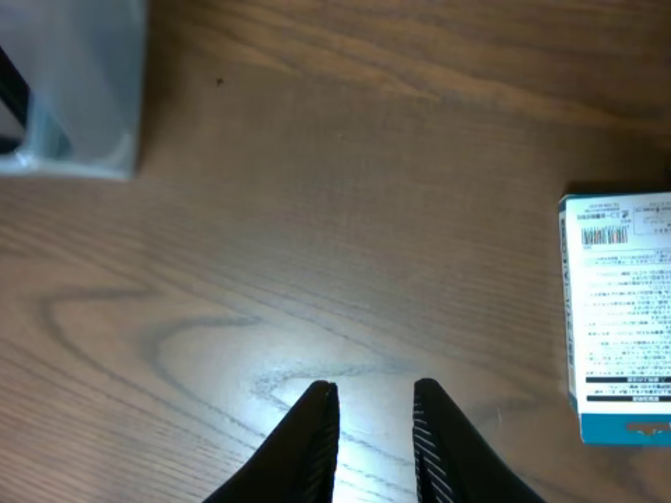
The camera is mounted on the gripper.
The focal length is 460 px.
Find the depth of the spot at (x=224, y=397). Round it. Around 33 cm.
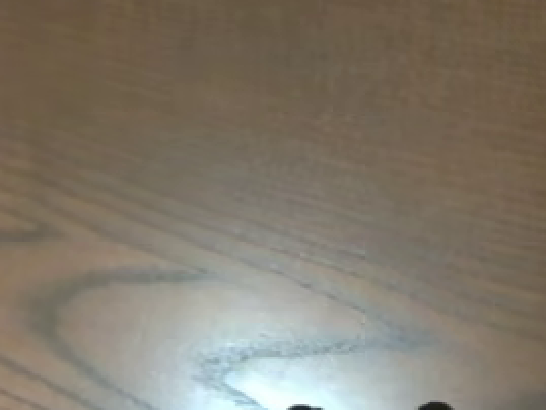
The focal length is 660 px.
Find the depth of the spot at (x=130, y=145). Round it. Around 34 cm.
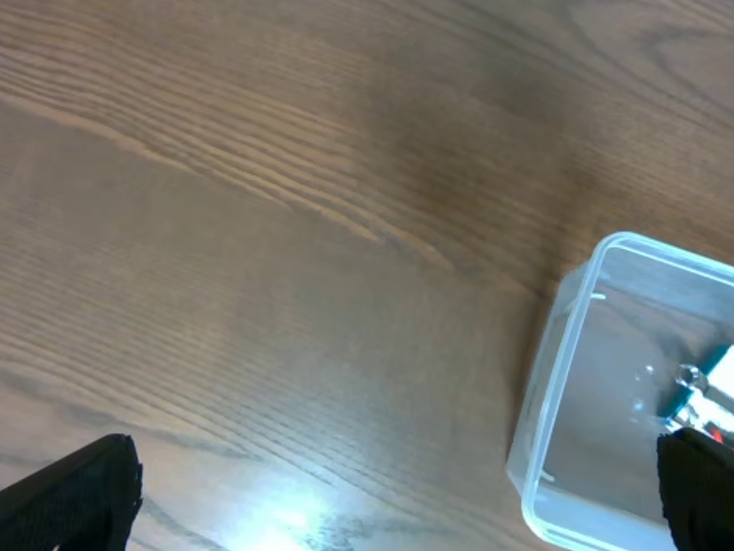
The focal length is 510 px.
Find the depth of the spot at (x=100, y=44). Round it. Around 43 cm.
